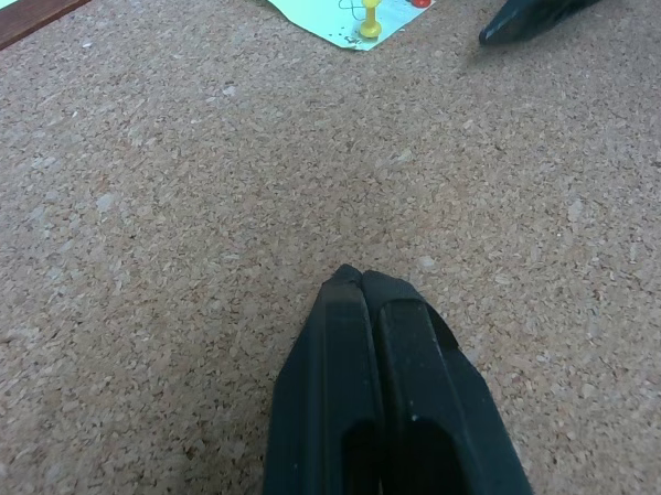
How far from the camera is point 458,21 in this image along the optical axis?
16.4 centimetres

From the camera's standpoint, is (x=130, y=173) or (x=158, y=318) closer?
(x=158, y=318)

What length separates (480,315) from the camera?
103 millimetres

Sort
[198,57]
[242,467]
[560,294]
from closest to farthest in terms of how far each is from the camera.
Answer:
[242,467] < [560,294] < [198,57]

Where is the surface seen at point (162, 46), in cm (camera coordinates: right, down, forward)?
(-5.9, -7.1, 15.1)

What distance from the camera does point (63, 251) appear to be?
0.108 m

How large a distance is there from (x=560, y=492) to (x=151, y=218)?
11.2 cm

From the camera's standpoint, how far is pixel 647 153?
0.131 m

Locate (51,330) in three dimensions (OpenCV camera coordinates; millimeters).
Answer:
(-64, 19, 98)

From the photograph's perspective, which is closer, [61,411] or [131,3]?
[61,411]

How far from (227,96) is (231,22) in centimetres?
4.1

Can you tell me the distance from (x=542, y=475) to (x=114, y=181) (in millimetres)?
126

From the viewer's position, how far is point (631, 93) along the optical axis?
0.477 feet

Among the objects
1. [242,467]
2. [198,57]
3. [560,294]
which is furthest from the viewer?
[198,57]

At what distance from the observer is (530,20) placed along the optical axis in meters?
0.143

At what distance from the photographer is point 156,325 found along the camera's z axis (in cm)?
9.9

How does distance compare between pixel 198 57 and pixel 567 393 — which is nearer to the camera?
pixel 567 393

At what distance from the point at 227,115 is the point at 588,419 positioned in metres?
0.124

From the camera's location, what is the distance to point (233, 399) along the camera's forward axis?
0.092 m

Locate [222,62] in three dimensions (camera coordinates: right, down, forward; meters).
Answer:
(-0.037, -0.064, 0.147)

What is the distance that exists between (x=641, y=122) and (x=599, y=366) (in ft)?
0.288

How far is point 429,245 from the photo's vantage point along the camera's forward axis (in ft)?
0.368

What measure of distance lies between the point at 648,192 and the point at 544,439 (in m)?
0.080
